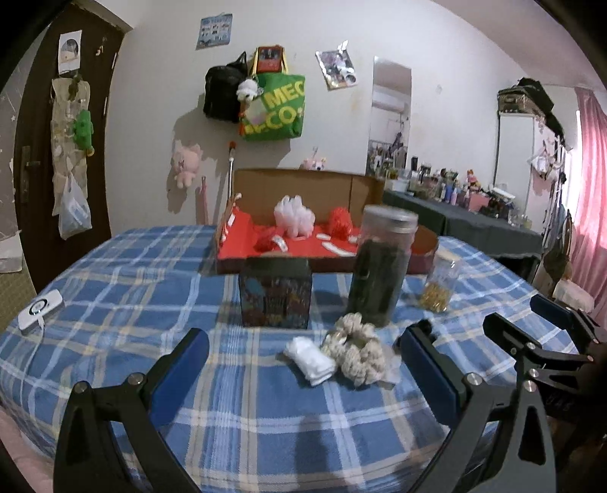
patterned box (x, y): (276, 292)
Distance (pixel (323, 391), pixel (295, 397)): 2.4 cm
